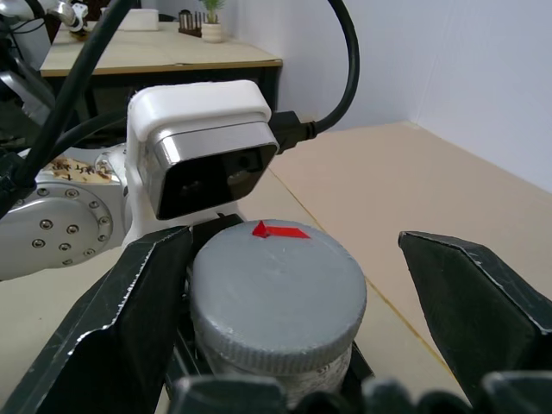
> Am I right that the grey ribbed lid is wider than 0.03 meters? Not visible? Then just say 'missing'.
yes
